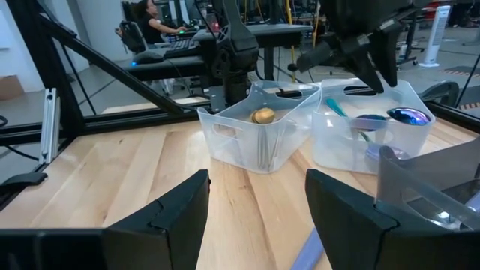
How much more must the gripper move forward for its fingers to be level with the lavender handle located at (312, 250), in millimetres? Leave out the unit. 77
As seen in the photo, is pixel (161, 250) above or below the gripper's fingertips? below
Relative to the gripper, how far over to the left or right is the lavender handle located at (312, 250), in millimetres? right 58
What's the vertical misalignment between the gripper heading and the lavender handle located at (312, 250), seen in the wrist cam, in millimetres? down 123
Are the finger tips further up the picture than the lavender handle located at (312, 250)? yes
